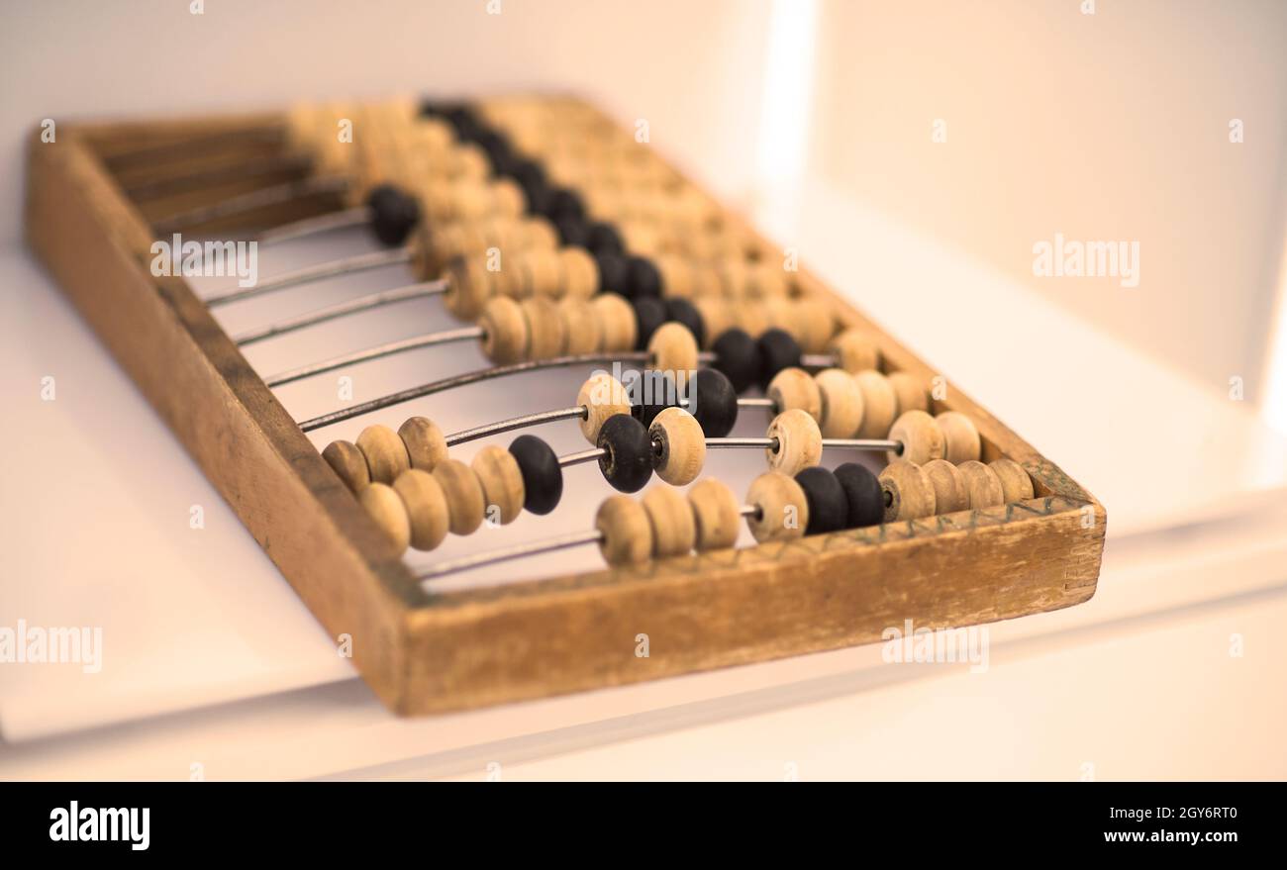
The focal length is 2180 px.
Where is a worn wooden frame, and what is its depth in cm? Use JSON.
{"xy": [536, 609], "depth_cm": 47.9}
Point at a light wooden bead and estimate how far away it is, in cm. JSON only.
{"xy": [424, 507], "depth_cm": 52.2}
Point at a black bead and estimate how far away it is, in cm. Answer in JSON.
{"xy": [539, 474], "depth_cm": 53.5}
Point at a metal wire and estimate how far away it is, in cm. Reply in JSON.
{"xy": [467, 381], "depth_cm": 59.2}
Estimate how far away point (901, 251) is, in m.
0.786
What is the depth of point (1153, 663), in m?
0.587
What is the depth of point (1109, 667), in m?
0.581
